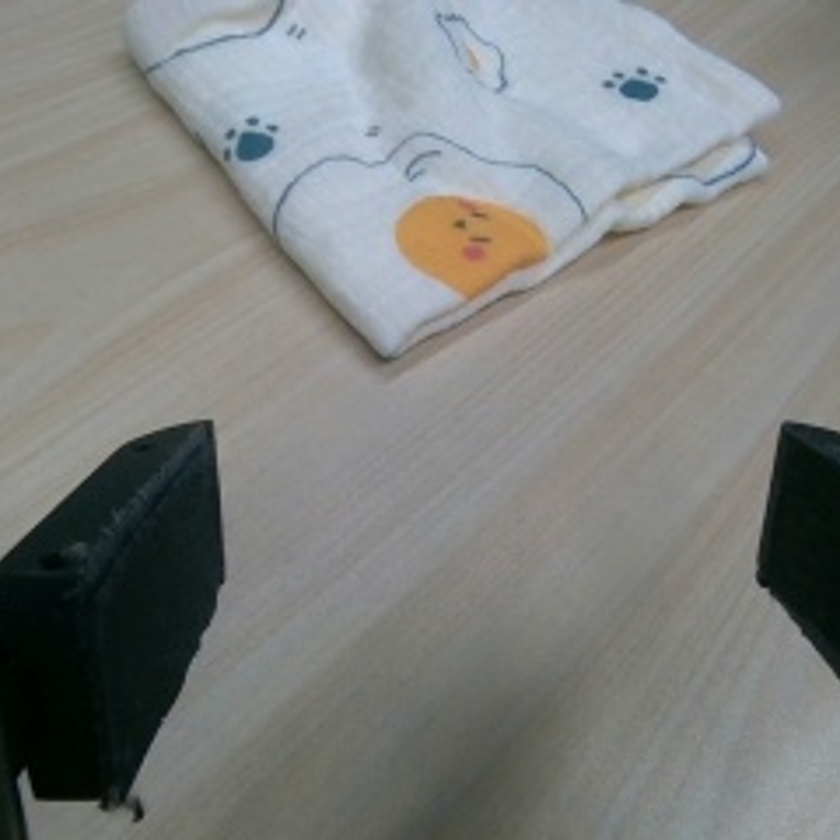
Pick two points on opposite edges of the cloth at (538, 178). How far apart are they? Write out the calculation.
Physical size: about 15.0 cm
Edge pixels: (229, 178), (754, 178)
Size in the image = 754 - 229 = 525 px
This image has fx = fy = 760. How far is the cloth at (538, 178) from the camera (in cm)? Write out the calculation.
Depth = focal length * physical size / size in the image = 760 * 15.0 / 525 = 21.7 cm
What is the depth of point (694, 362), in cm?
18.2
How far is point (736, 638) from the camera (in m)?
0.143
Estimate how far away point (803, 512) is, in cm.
9.0
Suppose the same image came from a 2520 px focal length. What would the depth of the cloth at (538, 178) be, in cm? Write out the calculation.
Depth = focal length * physical size / size in the image = 2520 * 15.0 / 525 = 72.0 cm
